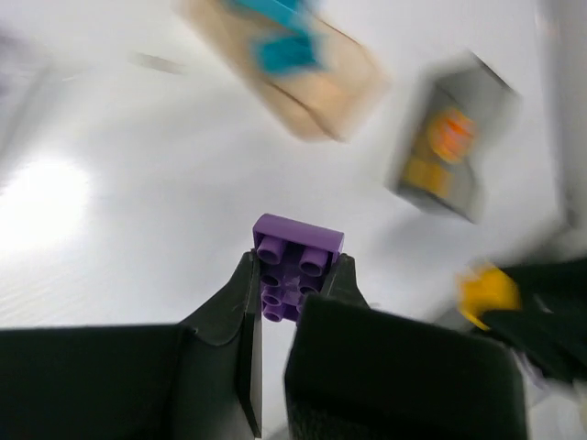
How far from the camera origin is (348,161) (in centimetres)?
38.0

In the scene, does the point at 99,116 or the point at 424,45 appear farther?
the point at 424,45

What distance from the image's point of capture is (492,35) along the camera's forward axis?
1.462ft

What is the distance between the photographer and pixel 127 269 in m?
0.301

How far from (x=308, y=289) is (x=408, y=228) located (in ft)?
1.161

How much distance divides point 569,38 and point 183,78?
551 mm

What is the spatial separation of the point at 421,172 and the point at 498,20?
0.222 meters

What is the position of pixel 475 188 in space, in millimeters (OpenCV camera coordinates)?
(239, -46, 471)

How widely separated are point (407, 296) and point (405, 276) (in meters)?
0.027

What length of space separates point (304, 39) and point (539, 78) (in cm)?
37.1

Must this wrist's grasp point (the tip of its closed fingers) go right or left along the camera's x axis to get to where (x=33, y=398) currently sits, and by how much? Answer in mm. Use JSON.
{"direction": "left", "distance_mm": 17}

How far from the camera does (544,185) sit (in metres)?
0.538

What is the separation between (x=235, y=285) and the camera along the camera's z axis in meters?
0.107

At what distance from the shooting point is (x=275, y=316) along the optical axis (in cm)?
16.1

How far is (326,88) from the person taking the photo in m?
0.355

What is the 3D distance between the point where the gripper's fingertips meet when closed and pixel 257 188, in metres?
0.199

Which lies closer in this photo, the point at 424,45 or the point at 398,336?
the point at 398,336

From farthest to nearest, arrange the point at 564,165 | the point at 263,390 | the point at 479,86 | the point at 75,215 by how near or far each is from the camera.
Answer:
the point at 564,165 > the point at 479,86 > the point at 263,390 > the point at 75,215

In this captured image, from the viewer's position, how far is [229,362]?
7.5 centimetres

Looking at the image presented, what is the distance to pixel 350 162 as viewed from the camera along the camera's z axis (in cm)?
38.1

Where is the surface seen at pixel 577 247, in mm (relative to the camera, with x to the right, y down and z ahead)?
(482, 42, 605)

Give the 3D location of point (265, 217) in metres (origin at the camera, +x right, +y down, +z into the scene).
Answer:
(-0.011, -0.002, 0.137)

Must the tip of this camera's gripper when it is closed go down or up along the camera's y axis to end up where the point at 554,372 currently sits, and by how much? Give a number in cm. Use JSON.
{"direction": "down", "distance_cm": 8.5}

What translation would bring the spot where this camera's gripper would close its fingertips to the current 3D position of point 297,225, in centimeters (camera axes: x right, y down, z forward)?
(0.8, -1.6, -1.4)

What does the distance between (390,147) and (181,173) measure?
22.8 cm

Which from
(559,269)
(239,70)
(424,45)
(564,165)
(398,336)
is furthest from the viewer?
(564,165)

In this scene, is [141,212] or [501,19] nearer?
[141,212]
